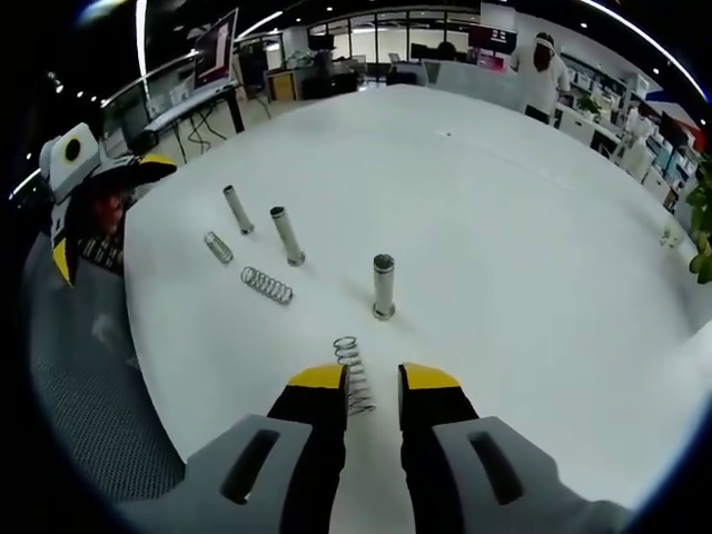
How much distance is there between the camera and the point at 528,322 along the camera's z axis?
0.501ft

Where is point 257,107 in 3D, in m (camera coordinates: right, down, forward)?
(-2.106, -3.029, 3.507)

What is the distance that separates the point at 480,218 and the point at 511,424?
20.3 cm

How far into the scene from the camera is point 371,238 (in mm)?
220

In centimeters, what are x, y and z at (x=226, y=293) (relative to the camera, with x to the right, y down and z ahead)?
(-12.7, 2.8, 18.7)

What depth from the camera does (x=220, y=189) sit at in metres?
0.312

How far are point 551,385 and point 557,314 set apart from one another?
66 millimetres

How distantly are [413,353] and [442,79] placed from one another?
131.4 cm

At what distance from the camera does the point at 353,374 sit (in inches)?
5.56

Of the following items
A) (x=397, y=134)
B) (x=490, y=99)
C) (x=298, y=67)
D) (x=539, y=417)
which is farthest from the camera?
(x=298, y=67)

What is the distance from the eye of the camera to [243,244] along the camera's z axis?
0.226 meters

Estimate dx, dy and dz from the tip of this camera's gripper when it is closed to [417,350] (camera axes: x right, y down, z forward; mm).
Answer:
(31, -2, 23)

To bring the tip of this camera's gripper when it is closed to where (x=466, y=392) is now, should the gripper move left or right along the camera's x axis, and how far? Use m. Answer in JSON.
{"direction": "right", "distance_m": 0.062}

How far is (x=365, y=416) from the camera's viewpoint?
0.122 m

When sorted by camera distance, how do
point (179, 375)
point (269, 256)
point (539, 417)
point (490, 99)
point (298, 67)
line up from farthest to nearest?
point (298, 67), point (490, 99), point (269, 256), point (179, 375), point (539, 417)

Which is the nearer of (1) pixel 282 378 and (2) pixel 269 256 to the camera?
(1) pixel 282 378

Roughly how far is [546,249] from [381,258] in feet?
0.659

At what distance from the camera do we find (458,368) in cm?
13.8

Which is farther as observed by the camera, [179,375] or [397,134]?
[397,134]

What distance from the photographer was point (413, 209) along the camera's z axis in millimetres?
245

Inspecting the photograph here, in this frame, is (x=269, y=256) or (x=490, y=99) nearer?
(x=269, y=256)

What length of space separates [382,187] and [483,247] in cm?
13.9

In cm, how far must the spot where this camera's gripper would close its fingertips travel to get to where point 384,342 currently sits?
3.1

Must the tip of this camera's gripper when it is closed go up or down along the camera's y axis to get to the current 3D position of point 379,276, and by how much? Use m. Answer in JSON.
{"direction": "up", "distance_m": 0.054}

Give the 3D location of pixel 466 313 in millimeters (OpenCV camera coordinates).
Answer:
(76, 38, 164)

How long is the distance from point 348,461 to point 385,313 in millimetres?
106

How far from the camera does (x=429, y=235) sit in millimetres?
219
